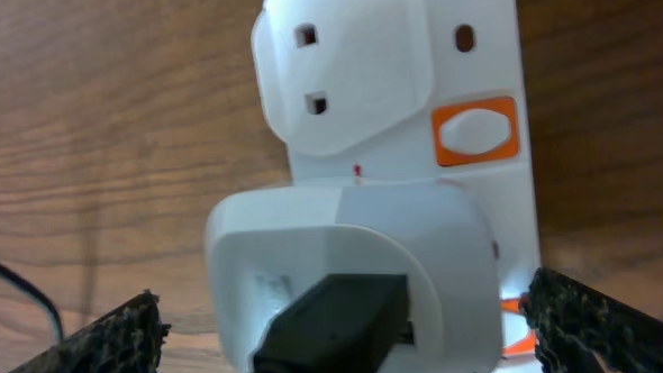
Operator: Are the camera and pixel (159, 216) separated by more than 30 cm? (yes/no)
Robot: No
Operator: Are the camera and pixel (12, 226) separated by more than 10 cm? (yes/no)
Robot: Yes
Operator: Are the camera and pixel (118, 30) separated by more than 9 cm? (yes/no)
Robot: Yes
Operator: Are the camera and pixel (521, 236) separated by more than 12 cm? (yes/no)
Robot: No
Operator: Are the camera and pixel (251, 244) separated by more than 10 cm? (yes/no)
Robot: No
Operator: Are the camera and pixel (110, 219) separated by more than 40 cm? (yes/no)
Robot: No
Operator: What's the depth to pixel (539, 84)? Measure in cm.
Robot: It's roughly 10.6 cm from the lens.
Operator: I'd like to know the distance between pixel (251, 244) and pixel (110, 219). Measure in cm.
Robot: The distance is about 13.3 cm.
